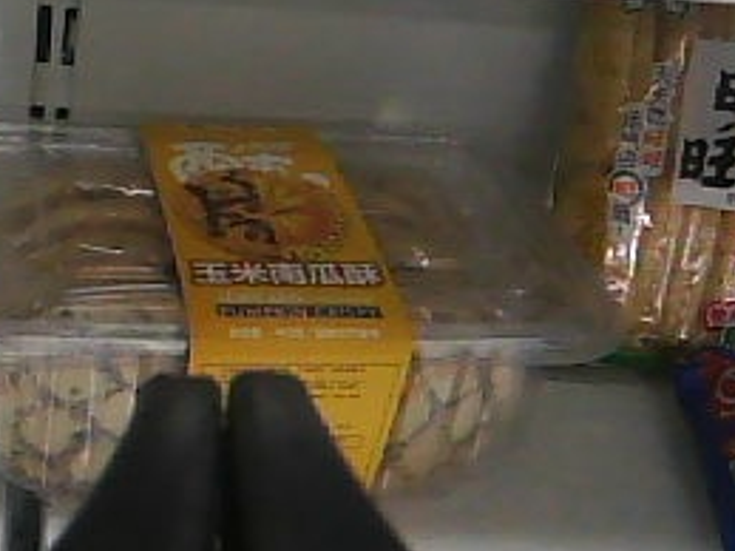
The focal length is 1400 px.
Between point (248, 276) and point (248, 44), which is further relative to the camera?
point (248, 44)

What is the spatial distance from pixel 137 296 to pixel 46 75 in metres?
0.198

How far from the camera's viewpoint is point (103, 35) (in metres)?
0.606

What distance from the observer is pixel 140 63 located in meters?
0.616

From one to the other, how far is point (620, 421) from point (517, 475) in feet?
0.211

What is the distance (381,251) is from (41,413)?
13.0cm

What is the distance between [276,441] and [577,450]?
1.604 ft

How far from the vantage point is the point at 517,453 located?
22.49 inches

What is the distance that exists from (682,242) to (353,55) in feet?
0.535

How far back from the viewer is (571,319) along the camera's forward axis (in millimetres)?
488

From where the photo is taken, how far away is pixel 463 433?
50.6 cm

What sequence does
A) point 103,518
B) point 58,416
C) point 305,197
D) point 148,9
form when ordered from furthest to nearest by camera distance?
point 148,9
point 305,197
point 58,416
point 103,518

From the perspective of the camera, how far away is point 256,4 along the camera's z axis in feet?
2.000

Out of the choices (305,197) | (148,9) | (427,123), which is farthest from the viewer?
(427,123)

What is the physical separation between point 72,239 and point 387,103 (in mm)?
211

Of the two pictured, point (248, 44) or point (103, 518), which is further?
point (248, 44)

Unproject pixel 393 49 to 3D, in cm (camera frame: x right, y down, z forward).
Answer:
(1.2, -10.2, 63.1)

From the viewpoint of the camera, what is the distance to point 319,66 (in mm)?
630

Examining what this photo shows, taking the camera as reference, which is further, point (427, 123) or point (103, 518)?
point (427, 123)

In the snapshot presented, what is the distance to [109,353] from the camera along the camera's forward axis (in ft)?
1.436

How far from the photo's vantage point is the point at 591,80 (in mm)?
603

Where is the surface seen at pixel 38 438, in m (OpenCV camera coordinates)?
(-0.110, 0.055, 0.466)

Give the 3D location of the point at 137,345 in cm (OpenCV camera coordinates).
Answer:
(-7.2, 2.2, 43.5)
